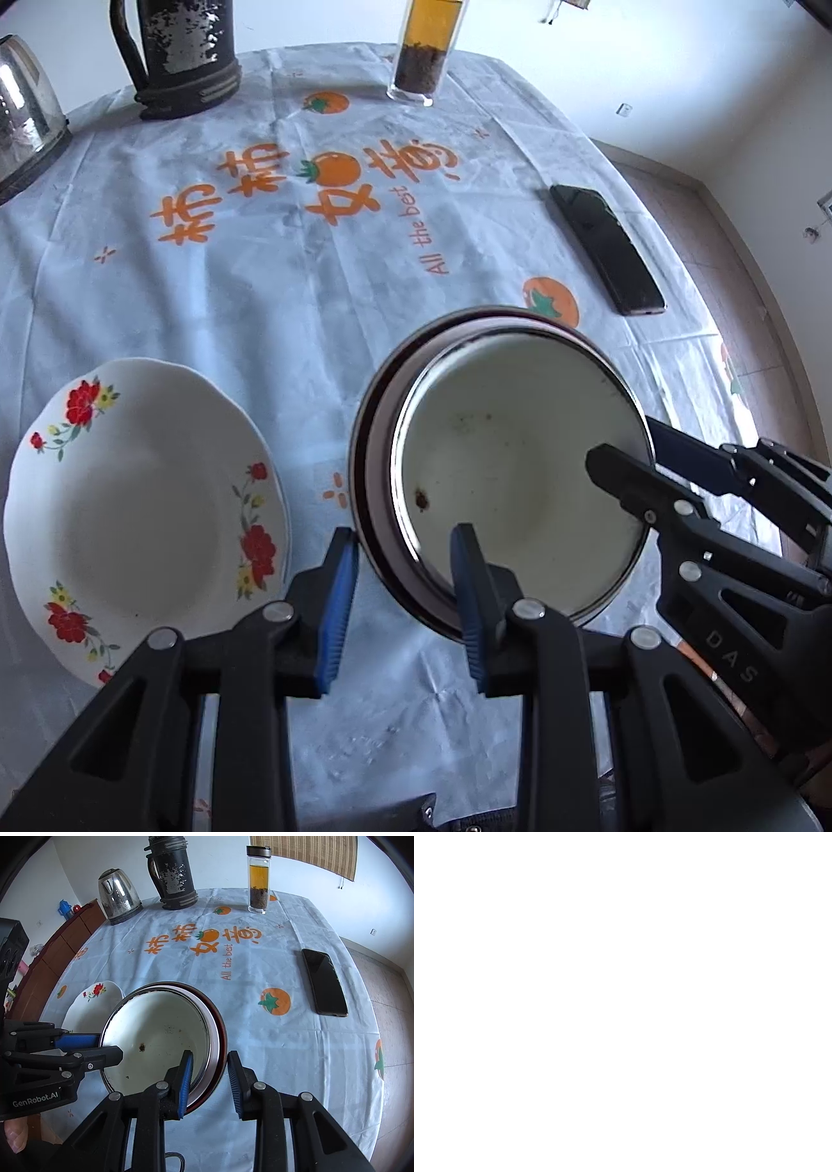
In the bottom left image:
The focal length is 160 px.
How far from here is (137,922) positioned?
458 mm

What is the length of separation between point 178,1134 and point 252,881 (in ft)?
1.87

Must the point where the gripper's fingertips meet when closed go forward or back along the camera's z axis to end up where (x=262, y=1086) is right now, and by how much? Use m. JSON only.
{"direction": "back", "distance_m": 0.053}

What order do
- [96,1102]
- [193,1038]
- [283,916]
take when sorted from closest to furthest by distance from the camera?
[193,1038]
[96,1102]
[283,916]

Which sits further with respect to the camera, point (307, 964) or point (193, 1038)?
point (307, 964)

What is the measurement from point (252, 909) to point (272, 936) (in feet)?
0.49

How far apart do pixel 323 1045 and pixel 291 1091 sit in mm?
87

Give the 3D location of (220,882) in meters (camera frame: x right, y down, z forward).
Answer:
(0.122, -1.396, 1.262)

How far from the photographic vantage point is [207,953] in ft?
1.02

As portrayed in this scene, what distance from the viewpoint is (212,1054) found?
110 mm

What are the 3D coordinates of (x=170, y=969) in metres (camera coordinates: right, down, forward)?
(-0.076, -0.088, 0.303)

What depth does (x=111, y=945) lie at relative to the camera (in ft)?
1.34

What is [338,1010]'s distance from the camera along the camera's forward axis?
0.21 meters

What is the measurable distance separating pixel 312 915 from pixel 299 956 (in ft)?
0.92

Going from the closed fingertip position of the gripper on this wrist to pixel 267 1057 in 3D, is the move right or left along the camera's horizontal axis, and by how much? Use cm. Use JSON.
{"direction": "right", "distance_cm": 8.0}

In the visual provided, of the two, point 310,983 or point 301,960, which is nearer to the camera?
point 310,983

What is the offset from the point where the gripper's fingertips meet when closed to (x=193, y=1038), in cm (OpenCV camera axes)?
(-1.5, -1.3, 2.1)

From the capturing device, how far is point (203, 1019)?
122mm

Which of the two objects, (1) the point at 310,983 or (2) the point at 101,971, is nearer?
(1) the point at 310,983

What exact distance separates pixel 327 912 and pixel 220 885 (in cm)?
127.3

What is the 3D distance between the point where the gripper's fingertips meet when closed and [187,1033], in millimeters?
38

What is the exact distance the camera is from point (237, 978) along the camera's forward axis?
10.69 inches

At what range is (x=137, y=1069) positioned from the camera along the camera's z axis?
0.492ft

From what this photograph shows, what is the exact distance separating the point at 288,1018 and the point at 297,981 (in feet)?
0.27

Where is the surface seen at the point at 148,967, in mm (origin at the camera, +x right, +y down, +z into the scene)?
(-130, -100, 316)

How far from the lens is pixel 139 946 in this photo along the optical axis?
36.4 cm

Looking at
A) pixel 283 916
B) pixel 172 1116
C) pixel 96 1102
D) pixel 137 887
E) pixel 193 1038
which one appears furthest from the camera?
pixel 137 887
